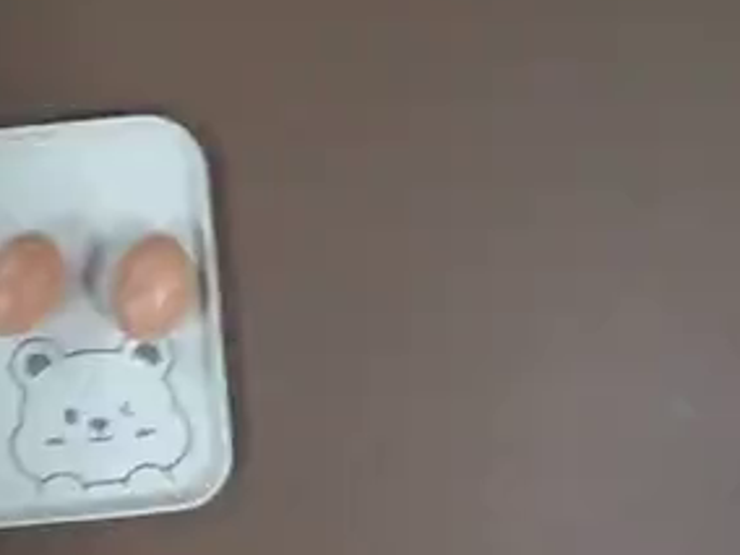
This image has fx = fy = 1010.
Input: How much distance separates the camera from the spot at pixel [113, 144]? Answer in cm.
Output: 55.3 cm.
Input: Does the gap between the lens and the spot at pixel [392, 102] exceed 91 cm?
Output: No.
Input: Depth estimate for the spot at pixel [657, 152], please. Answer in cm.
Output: 61.5 cm.
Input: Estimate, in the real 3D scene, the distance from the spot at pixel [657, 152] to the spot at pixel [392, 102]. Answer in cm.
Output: 15.5 cm.
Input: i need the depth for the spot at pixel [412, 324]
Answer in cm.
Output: 58.8 cm.
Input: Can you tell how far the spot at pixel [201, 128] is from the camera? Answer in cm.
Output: 56.4 cm.
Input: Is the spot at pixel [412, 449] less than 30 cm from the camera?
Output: No.
